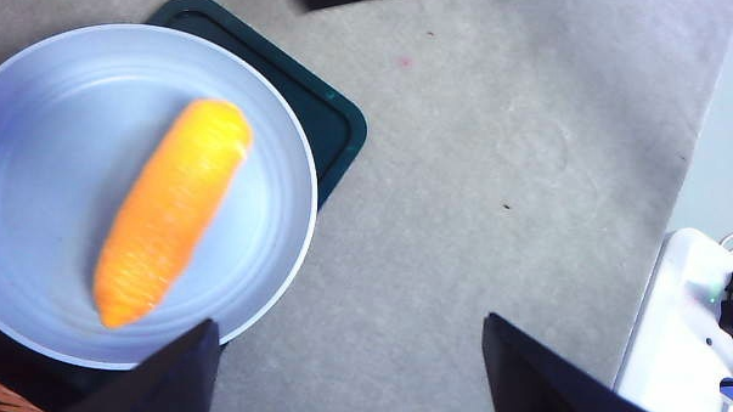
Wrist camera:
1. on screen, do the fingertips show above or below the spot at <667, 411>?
Above.
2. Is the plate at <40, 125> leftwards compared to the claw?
Yes.
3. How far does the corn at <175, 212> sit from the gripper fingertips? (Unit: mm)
209 mm.
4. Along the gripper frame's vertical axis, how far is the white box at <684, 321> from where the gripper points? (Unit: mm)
Down by 168 mm.
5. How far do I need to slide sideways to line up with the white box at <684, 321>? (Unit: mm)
Right by 255 mm.
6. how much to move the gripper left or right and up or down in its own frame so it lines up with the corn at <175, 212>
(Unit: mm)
Left by 99 mm, then down by 43 mm.
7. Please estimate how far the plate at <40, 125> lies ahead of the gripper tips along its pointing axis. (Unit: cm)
21.9 cm.
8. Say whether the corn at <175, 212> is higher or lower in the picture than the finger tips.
Higher.
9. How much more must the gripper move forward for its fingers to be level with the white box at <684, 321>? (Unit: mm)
264 mm.
